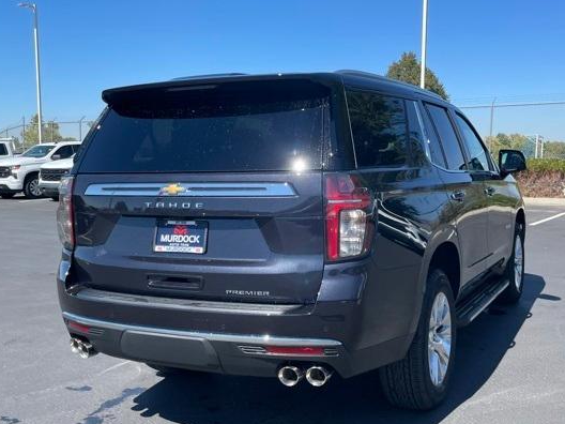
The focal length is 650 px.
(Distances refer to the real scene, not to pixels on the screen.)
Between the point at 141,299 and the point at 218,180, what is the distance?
0.75 meters

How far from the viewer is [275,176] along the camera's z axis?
3174mm

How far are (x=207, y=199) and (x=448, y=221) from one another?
169 cm

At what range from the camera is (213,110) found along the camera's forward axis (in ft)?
11.6

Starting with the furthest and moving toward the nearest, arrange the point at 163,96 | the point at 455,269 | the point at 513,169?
the point at 513,169, the point at 455,269, the point at 163,96

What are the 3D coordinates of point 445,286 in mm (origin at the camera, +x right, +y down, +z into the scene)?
(1011, 461, 4024)

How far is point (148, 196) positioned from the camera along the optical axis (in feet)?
11.2

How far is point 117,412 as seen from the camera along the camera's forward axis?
408 cm

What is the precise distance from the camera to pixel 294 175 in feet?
10.3

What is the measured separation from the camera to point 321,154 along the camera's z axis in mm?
3183

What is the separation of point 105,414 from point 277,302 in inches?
63.9

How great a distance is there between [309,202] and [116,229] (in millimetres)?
1129

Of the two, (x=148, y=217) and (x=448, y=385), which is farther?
(x=448, y=385)

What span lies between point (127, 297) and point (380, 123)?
5.55 feet

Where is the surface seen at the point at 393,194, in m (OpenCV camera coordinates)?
(0.58, -0.09, 3.43)

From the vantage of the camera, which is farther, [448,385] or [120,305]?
[448,385]

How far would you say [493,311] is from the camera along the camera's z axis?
21.0 feet

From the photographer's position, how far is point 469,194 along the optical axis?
4750mm

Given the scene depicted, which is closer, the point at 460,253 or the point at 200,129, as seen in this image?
the point at 200,129

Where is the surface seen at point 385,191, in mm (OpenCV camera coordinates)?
(532, -108, 3359)

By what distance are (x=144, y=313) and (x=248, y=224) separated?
28.4 inches

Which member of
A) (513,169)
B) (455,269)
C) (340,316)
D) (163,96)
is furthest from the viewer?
(513,169)

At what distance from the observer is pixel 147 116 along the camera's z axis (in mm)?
3750
